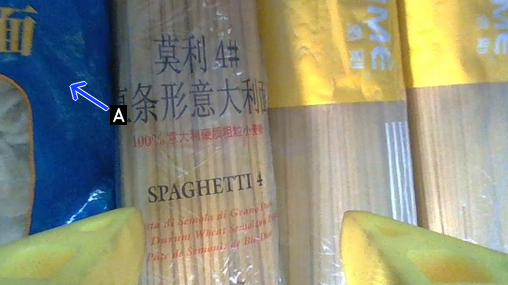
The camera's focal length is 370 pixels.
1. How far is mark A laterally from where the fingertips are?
Left: 5.8 cm.
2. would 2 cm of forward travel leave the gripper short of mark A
Yes.
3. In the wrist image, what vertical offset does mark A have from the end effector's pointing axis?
Up: 1.8 cm.
